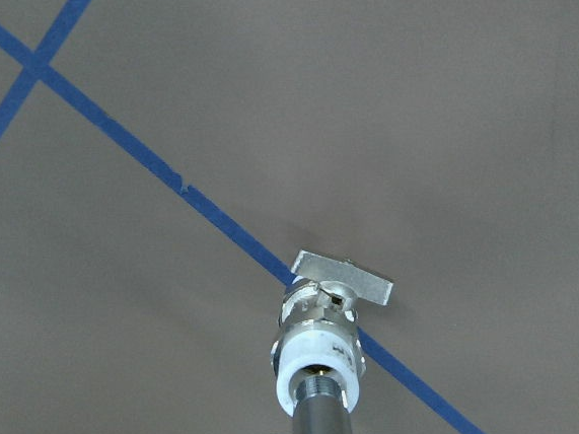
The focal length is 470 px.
Q: Which has the lower depth value, the silver pipe at (322,418) or the surface at (201,298)?
[A] the silver pipe at (322,418) [B] the surface at (201,298)
A: [A] the silver pipe at (322,418)
Q: Between the surface at (375,15) and the surface at (432,407), what's closest to the camera?
[A] the surface at (432,407) [B] the surface at (375,15)
A: [B] the surface at (375,15)
Q: camera to the surface at (429,46) distance pls
[A] 24.1 cm [B] 16.7 cm
A: [A] 24.1 cm
Q: Looking at this photo, what's the depth of the surface at (489,363)?
[A] 28.4 cm [B] 14.6 cm [C] 55.2 cm [D] 7.5 cm
A: [A] 28.4 cm
Q: What is the distance between the camera and the surface at (52,261)?
[A] 28.5 cm [B] 59.1 cm
A: [A] 28.5 cm
Q: For the log: distance between the silver pipe at (322,418) and the surface at (52,261)?
[A] 9.2 cm [B] 43.7 cm [C] 20.1 cm [D] 95.0 cm
A: [C] 20.1 cm
Q: So how far away from us is the surface at (165,92) in this picture?
[A] 46.1 cm [B] 7.8 cm [C] 25.5 cm [D] 14.1 cm
A: [C] 25.5 cm
Q: What distance separates the surface at (489,363) from the surface at (165,92)?
[A] 66.8 cm [B] 40.6 cm [C] 24.6 cm [D] 15.0 cm
A: [C] 24.6 cm
